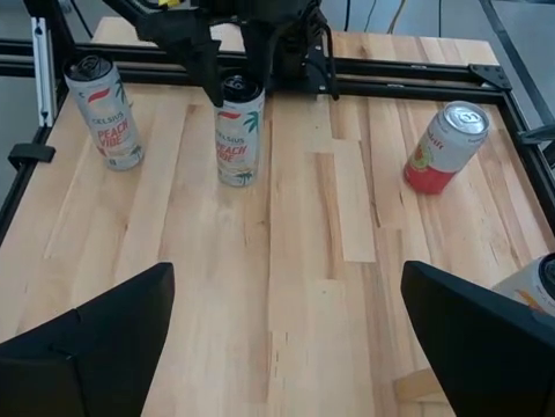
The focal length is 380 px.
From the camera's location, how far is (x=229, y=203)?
1.646 ft

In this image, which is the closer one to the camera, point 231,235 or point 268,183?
point 231,235

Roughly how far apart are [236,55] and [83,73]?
311mm

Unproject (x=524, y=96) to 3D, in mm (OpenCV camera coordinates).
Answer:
(1285, -582, 2009)

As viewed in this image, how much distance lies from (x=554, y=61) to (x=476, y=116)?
230.2cm

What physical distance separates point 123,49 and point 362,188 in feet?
1.51

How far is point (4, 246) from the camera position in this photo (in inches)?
17.21

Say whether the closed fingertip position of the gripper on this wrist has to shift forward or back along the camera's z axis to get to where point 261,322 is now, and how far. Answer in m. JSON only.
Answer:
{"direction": "forward", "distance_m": 0.312}

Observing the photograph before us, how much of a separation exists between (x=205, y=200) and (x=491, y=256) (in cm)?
38.3

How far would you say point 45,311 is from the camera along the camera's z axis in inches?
15.81

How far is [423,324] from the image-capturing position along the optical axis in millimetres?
97

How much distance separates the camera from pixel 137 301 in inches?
3.06

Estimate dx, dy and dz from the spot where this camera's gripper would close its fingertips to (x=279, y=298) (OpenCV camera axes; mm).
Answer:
(-3, 86, 329)

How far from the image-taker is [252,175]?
510mm

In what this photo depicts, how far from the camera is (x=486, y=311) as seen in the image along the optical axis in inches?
2.98

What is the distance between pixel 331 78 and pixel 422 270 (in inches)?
22.23

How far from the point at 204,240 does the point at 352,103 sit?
13.54 inches

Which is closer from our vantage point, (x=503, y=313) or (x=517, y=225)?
(x=503, y=313)

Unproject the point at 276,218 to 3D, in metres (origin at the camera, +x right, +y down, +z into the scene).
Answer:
(-0.002, 0.013, 0.497)

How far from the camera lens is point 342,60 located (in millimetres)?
660

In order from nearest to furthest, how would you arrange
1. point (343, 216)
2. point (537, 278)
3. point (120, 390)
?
point (120, 390) → point (537, 278) → point (343, 216)

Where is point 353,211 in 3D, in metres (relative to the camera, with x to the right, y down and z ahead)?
(0.102, 0.004, 0.514)

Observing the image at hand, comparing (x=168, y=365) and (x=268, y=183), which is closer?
(x=168, y=365)

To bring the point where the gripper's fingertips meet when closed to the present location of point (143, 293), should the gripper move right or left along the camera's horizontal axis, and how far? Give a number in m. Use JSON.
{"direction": "left", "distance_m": 0.034}

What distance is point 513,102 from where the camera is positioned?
2.097ft

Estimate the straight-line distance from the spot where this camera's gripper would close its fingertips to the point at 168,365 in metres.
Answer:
0.34

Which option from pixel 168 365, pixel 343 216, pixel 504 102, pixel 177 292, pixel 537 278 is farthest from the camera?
pixel 504 102
